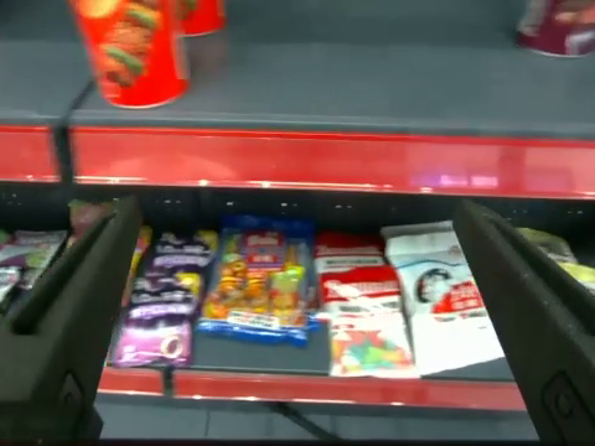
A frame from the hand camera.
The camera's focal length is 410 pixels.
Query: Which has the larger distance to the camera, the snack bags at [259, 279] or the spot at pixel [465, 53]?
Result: The snack bags at [259, 279] sits farther back.
